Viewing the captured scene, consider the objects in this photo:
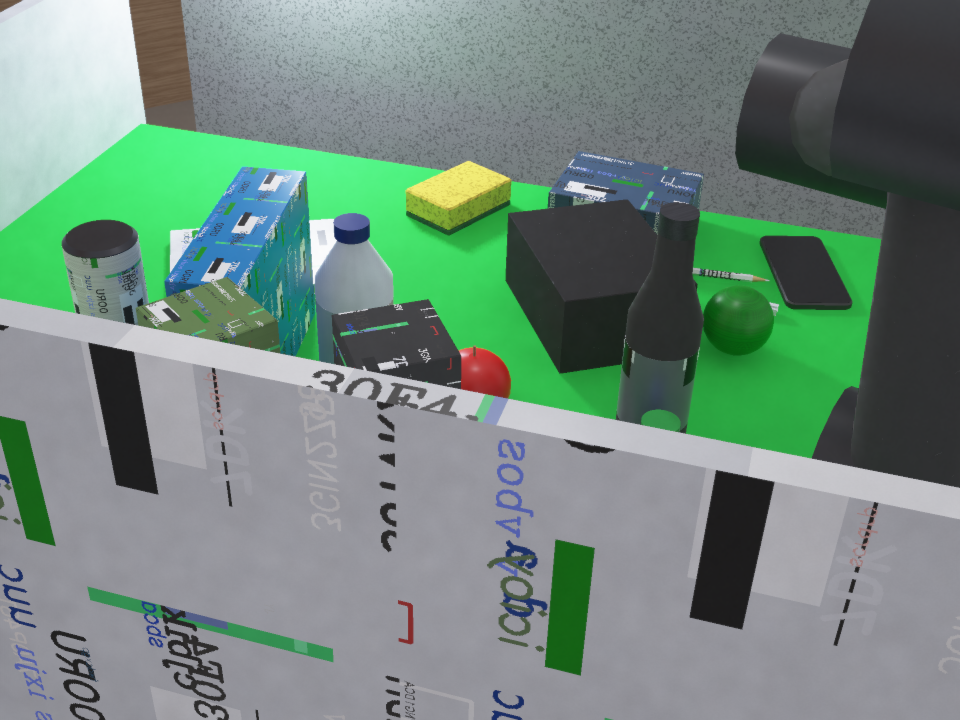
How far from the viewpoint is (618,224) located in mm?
1191

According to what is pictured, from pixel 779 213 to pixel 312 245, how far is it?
2.074 feet

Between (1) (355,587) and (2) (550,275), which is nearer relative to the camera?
(1) (355,587)

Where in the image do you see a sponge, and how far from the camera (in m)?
(458,197), 1.330 m

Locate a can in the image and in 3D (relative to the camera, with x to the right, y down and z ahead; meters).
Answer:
[105,270], at (-0.328, -0.078, 1.049)

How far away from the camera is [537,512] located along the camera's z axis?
0.539 m

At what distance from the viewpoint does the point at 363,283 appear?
0.989m

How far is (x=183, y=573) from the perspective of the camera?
0.637 meters

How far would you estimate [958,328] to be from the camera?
23.27 inches

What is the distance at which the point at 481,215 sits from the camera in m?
1.357

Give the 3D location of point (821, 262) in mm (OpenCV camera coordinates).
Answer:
(366, -105, 1283)

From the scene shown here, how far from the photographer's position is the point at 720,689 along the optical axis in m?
0.568

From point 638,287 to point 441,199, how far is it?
31.8 centimetres

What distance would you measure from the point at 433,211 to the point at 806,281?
1.340 feet

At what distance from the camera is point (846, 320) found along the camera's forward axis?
120.6cm

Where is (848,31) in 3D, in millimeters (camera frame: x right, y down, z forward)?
(431, -384, 1399)

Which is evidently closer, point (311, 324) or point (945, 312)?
point (945, 312)

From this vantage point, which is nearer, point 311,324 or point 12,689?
point 12,689

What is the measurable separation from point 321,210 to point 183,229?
0.511 ft
